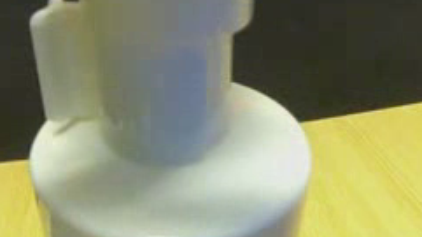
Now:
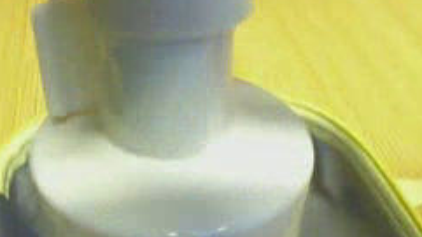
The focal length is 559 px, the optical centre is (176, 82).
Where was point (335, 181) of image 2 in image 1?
out of view
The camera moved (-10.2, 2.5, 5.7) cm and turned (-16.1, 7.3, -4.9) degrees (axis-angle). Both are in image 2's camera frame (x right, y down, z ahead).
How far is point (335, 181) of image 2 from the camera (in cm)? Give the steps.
In image 1: out of view, so can't triangulate
Depth: about 32.2 cm
